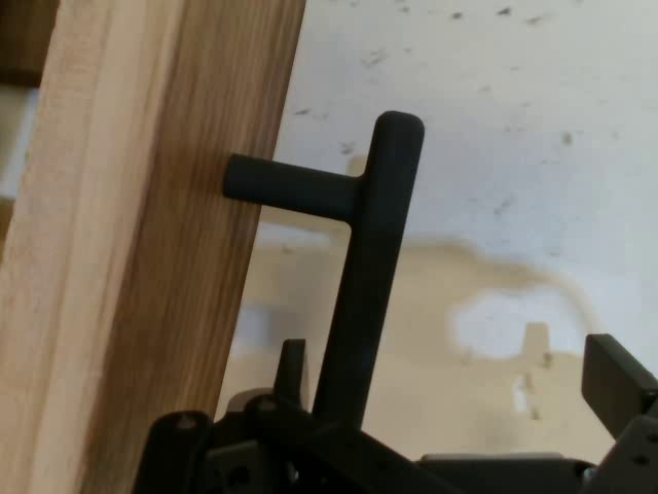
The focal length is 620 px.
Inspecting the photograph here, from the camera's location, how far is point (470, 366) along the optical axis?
0.790 ft

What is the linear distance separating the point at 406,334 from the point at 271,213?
0.073 m

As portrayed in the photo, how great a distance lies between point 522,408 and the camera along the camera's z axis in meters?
0.237

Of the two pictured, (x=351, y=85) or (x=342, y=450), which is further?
(x=351, y=85)

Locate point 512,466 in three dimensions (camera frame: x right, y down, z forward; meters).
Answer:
(0.031, 0.038, 0.108)

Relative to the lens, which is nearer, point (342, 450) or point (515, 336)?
point (342, 450)

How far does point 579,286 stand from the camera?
0.237 m

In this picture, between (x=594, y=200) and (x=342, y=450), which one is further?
(x=594, y=200)

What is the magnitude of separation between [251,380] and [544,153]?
146 mm

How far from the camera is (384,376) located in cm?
24.5

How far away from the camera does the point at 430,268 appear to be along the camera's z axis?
0.805 feet

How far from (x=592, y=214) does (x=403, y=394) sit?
0.328ft

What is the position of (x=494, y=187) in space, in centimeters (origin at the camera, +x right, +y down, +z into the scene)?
(6.4, -2.3, 24.4)

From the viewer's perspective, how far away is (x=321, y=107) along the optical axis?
0.256 meters

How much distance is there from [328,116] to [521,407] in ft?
0.449

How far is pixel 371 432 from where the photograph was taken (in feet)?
0.802

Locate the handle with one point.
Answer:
(375, 247)

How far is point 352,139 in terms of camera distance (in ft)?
0.831
